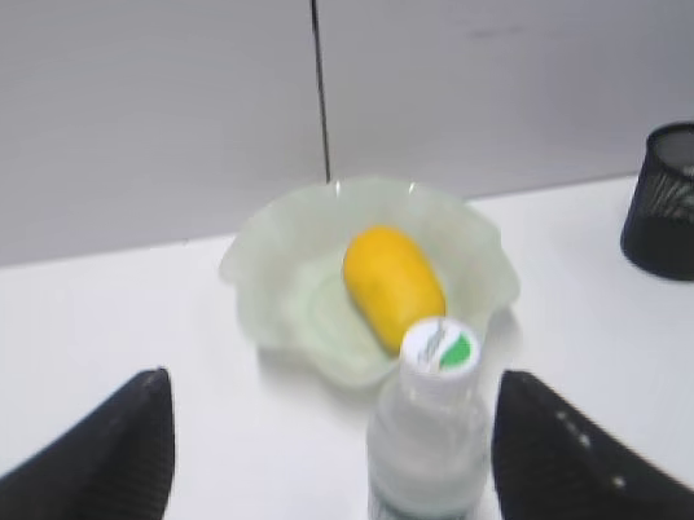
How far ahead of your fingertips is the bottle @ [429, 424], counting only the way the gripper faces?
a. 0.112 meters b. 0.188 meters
a. 0.112 meters
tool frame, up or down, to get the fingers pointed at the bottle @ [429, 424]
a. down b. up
a. down
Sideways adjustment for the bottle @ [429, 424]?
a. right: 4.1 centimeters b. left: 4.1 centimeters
a. right: 4.1 centimeters
